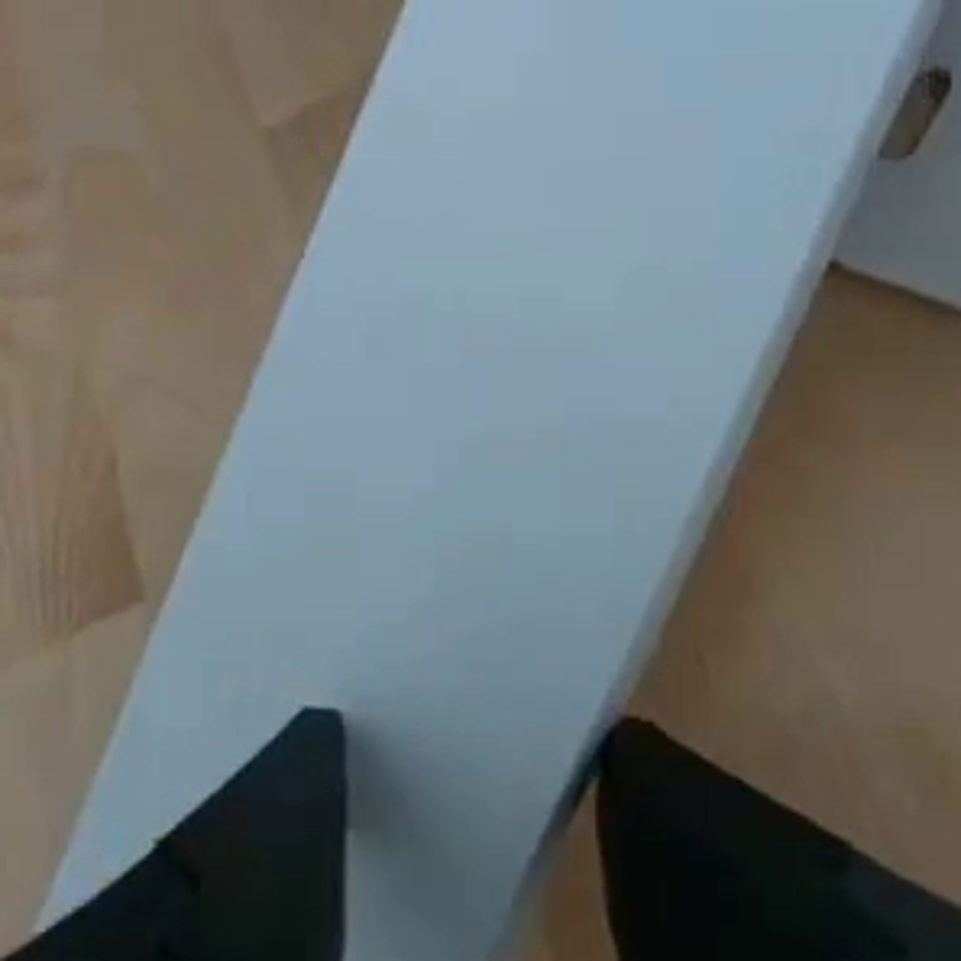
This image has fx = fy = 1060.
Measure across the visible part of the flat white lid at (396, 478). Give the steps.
Real span ~ 4.8 cm
Endpoints: (242, 410), (668, 599)
Span in the image = sqrt((668 - 242)**2 + (599 - 410)**2) = 466 px
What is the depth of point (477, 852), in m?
0.10
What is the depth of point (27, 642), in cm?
17.7
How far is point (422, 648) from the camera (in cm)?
10.2
